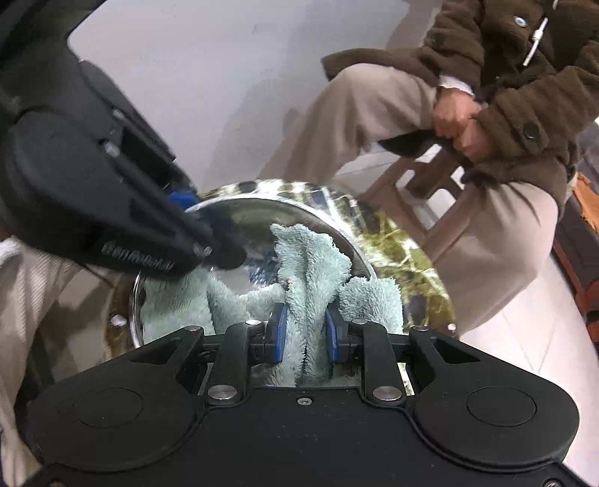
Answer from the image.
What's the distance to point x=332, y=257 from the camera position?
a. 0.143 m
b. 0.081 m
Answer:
a. 0.143 m
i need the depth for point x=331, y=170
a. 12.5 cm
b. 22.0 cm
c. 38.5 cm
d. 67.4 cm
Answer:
d. 67.4 cm
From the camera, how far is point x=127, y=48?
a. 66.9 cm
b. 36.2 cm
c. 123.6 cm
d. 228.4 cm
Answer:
b. 36.2 cm
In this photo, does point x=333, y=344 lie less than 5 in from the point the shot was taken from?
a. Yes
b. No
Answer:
a. Yes
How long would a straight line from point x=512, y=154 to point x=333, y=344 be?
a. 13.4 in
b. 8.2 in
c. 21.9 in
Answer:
c. 21.9 in
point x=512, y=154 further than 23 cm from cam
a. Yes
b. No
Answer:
a. Yes
